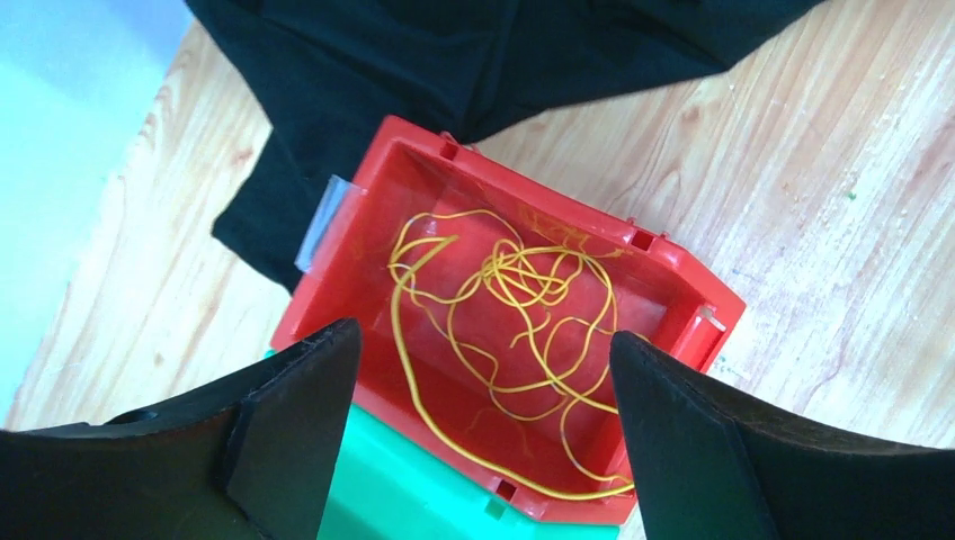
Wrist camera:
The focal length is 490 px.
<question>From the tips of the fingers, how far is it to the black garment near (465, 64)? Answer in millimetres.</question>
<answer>150 mm.</answer>
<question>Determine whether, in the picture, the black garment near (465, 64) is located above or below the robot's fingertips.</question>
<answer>Above.</answer>
